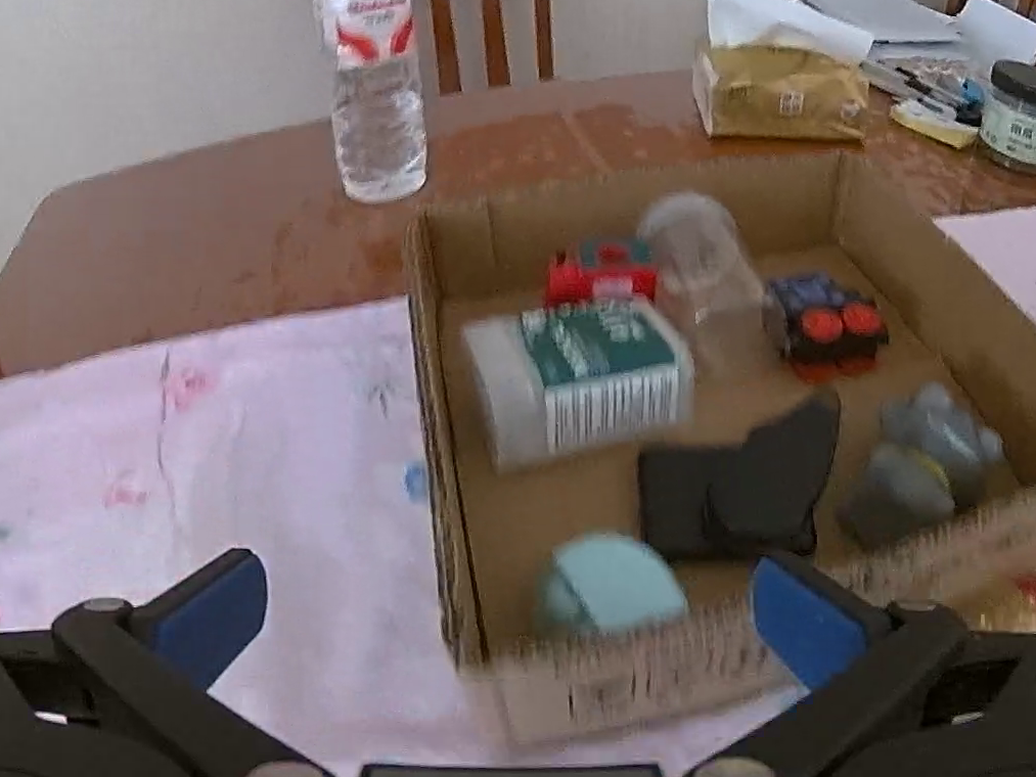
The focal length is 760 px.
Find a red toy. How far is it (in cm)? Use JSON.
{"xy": [600, 269], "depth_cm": 33.5}
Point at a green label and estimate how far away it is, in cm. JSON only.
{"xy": [578, 343], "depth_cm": 30.0}
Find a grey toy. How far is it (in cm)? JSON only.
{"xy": [930, 463], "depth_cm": 25.3}
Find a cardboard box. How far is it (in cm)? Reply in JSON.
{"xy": [834, 214], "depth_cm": 41.0}
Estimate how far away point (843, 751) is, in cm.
6.3
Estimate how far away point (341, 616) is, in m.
0.282
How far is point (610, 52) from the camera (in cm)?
130.4
